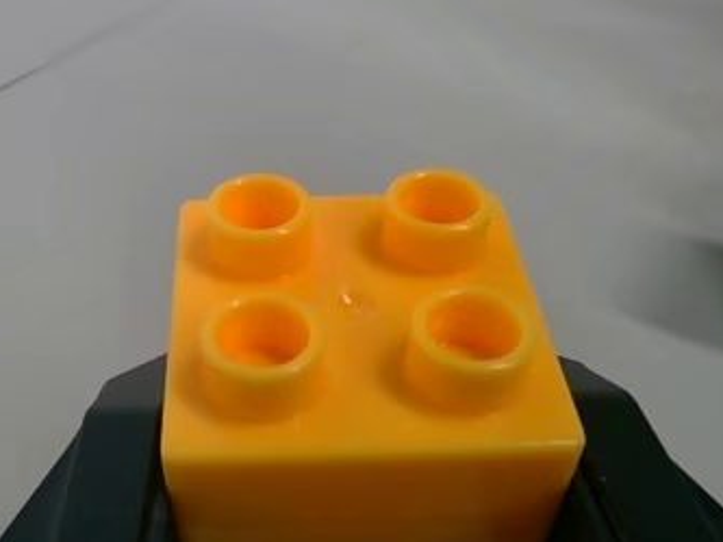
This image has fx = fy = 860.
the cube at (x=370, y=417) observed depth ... 6.7 cm
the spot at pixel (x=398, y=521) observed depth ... 7.0 cm
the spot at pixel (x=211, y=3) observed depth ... 29.8 cm
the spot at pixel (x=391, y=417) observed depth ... 6.8 cm
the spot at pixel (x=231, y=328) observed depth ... 7.0 cm
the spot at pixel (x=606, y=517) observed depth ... 6.7 cm
